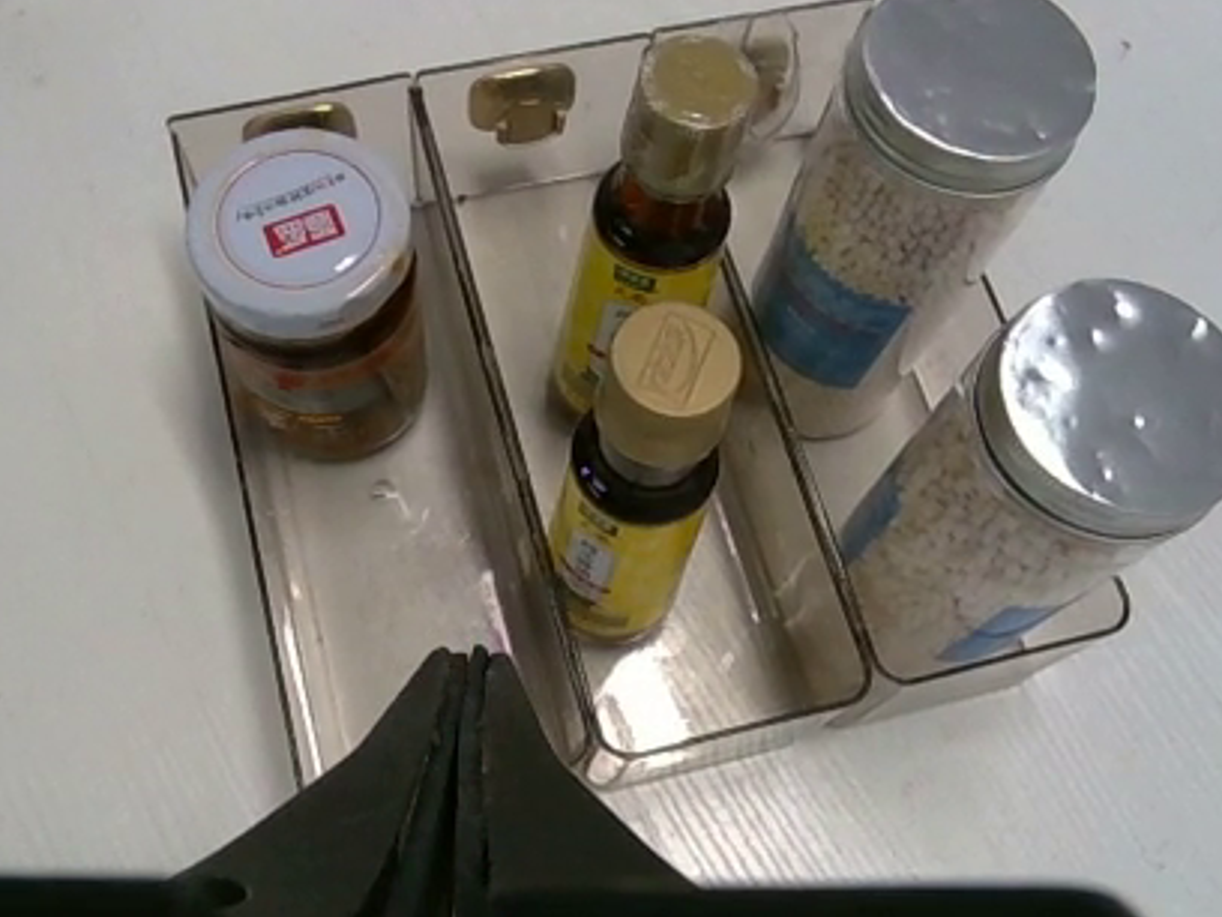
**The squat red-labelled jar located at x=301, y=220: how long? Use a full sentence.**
The maximum extent of the squat red-labelled jar located at x=301, y=220 is roughly 0.102m.

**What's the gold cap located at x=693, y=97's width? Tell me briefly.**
The gold cap located at x=693, y=97 is roughly 0.028m across.

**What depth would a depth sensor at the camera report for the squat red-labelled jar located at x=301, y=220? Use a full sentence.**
The picture puts the squat red-labelled jar located at x=301, y=220 at a depth of 0.316m.

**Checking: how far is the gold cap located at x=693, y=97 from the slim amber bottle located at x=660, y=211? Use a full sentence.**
The distance from the gold cap located at x=693, y=97 to the slim amber bottle located at x=660, y=211 is 0.033m.

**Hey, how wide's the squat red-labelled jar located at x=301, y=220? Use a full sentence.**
The width of the squat red-labelled jar located at x=301, y=220 is 0.058m.

